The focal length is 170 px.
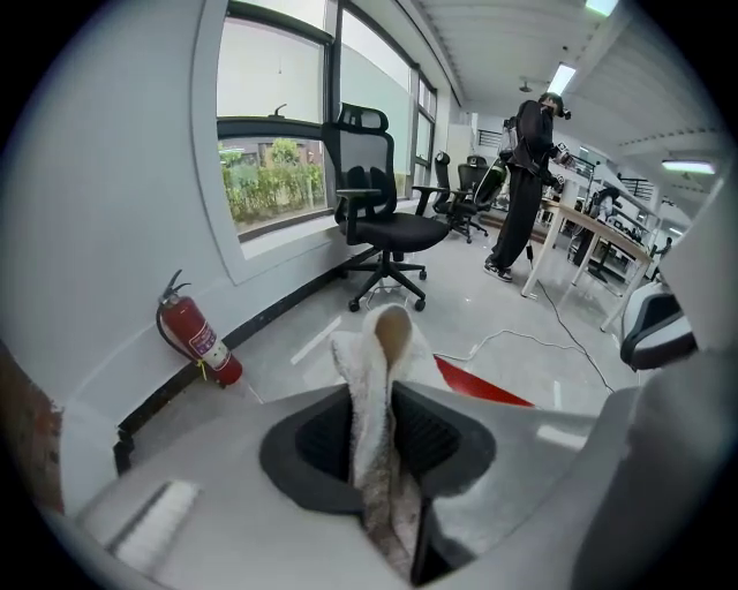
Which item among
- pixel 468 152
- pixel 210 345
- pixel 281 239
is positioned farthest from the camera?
pixel 468 152

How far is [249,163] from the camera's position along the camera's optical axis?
75.1 centimetres

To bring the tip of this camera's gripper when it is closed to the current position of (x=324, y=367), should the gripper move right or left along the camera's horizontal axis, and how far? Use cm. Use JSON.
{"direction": "left", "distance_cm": 20.7}

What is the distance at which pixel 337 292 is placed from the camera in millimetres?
1160

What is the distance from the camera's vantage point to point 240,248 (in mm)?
646

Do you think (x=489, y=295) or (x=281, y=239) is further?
(x=489, y=295)

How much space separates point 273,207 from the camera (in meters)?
1.01

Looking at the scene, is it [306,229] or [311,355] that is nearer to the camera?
[311,355]

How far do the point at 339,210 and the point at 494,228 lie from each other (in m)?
3.68

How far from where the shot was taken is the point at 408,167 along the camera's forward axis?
2.23m

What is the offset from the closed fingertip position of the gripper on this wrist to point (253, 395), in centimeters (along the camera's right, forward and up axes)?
(-48.7, 46.7, -35.0)

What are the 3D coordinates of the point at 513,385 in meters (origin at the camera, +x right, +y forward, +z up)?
(0.648, 0.605, -0.399)

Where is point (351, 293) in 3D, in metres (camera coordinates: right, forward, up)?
(-0.128, 1.149, 0.028)

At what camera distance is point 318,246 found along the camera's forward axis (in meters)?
1.05

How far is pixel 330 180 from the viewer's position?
4.118 ft

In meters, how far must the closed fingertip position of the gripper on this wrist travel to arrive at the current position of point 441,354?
0.77

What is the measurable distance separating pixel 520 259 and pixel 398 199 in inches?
72.71

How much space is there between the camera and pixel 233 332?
2.393 ft

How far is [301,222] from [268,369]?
0.99 m

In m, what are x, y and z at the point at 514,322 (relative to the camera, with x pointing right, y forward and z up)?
(0.935, 0.933, -0.160)

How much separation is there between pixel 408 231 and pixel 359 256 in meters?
0.67

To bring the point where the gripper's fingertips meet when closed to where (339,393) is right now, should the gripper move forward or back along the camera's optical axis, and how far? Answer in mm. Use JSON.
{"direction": "back", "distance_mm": 24}

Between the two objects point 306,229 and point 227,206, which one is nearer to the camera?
point 227,206

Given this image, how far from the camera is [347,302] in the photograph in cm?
107.5

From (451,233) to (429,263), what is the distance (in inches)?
50.88

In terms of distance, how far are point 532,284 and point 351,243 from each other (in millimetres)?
1426

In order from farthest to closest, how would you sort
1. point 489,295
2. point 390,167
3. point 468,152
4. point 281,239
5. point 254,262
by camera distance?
point 468,152 → point 489,295 → point 390,167 → point 281,239 → point 254,262
